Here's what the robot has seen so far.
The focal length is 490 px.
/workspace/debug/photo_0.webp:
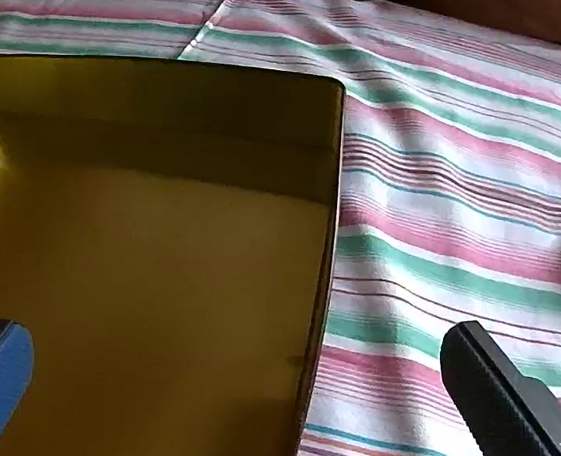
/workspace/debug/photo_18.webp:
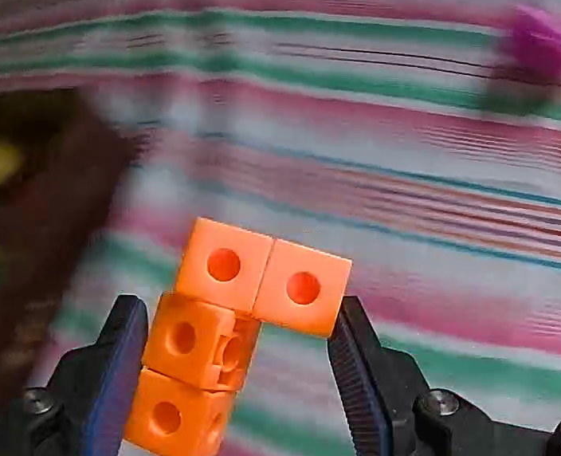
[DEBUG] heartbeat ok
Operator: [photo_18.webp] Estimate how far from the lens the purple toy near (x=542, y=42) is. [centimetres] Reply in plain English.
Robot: The purple toy near (x=542, y=42) is at a depth of 20.2 cm.
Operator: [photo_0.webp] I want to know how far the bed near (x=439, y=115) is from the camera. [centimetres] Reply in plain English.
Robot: Measured from the camera, the bed near (x=439, y=115) is 32.3 cm away.
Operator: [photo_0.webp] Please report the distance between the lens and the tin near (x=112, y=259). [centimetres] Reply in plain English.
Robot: The tin near (x=112, y=259) sits 24.6 cm from the camera.
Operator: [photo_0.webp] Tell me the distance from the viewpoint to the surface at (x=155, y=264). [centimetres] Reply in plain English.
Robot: The z-distance from the camera to the surface at (x=155, y=264) is 24.6 cm.
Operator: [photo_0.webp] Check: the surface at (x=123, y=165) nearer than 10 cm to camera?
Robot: no
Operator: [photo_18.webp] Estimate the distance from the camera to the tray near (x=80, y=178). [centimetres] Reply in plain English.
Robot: The range from the camera to the tray near (x=80, y=178) is 24.6 cm.
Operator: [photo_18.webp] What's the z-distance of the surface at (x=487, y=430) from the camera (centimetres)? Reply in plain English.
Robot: The surface at (x=487, y=430) has a depth from the camera of 7.4 cm.
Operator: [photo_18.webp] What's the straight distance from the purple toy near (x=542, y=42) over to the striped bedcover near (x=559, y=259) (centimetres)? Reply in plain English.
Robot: The striped bedcover near (x=559, y=259) lies at a distance from the purple toy near (x=542, y=42) of about 10.3 cm.
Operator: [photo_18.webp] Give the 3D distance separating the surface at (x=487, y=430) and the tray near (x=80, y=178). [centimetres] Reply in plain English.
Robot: The tray near (x=80, y=178) lies at a distance from the surface at (x=487, y=430) of about 23.1 cm.
